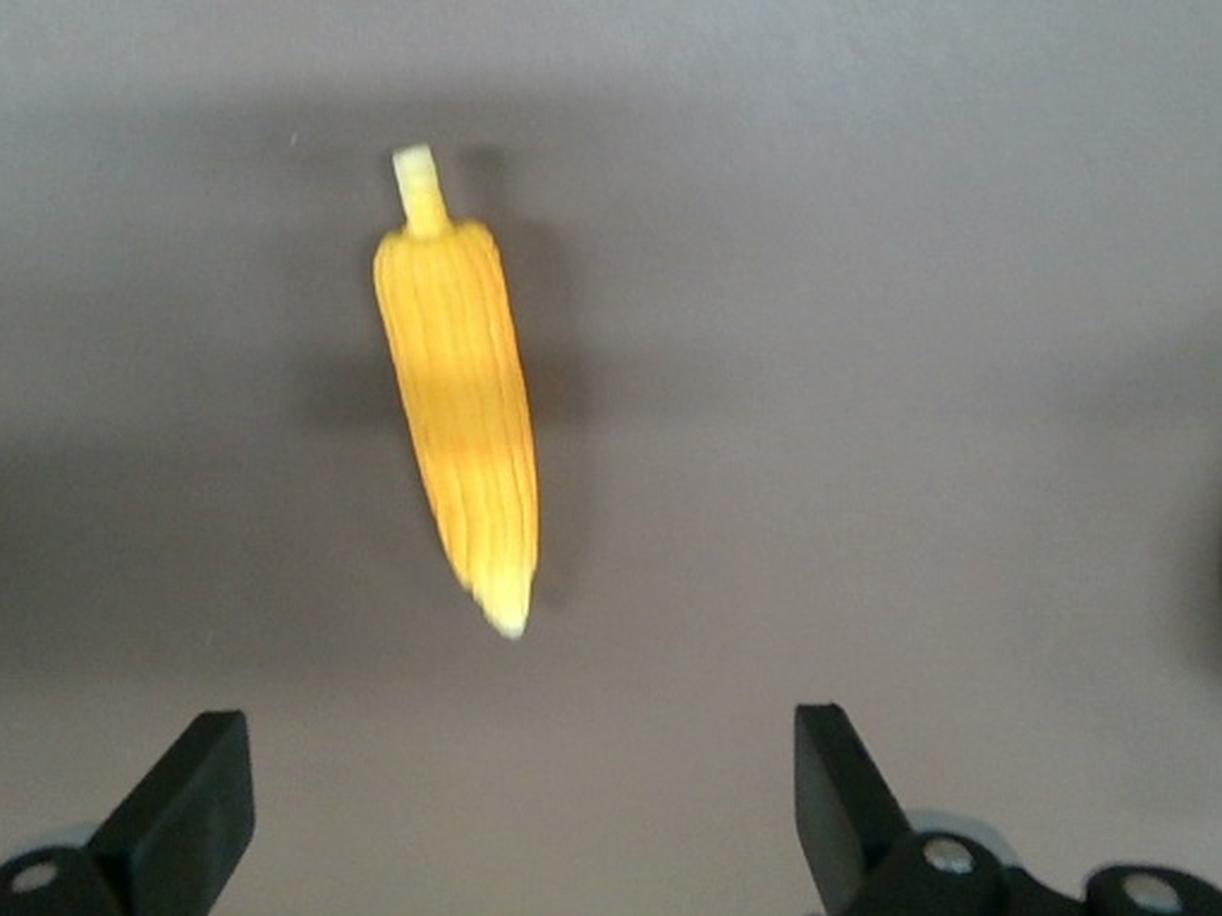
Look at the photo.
Let me know whether the corn exceeds 3 centimeters in width. Return a boolean. True
